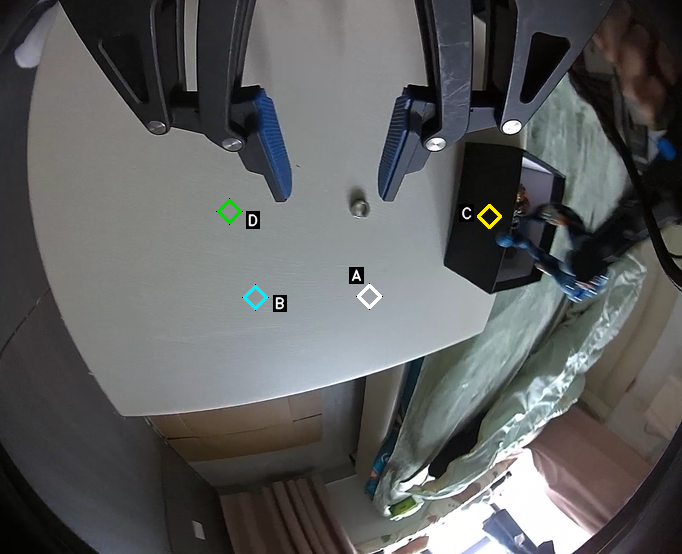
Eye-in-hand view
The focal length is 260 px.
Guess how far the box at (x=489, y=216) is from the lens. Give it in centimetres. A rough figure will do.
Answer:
18 centimetres
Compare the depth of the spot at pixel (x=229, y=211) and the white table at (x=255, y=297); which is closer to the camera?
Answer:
the spot at pixel (x=229, y=211)
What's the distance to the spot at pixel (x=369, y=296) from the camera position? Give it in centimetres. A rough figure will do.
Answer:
21 centimetres
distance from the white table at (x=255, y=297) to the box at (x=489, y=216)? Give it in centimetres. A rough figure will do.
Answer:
18 centimetres
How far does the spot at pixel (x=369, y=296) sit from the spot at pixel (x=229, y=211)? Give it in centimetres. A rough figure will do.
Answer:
12 centimetres
